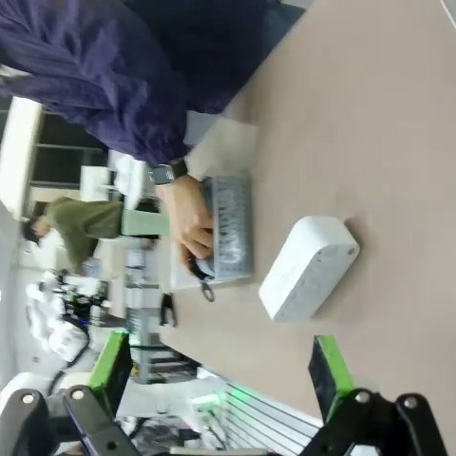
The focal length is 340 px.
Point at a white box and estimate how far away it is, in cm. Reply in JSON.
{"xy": [320, 249], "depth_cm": 33.1}
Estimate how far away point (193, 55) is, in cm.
66.6
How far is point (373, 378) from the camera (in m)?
0.32
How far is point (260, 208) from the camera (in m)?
0.58
